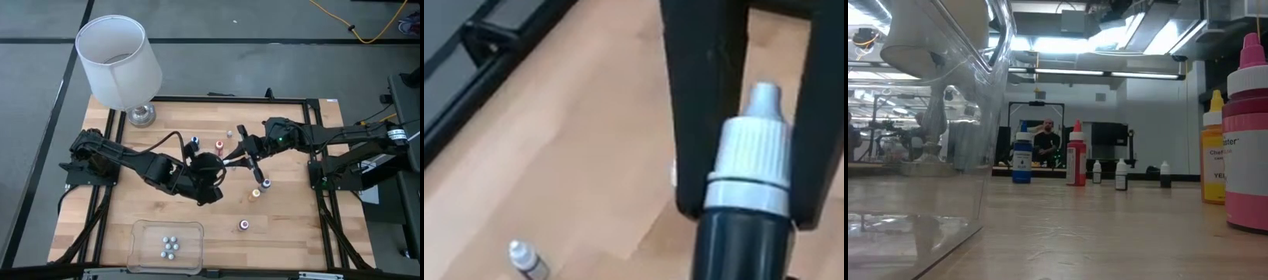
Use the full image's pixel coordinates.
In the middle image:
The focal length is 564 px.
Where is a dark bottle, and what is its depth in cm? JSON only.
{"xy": [737, 249], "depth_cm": 9.7}
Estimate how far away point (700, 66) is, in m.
0.107
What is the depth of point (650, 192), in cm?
48.5
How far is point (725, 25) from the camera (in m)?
0.107
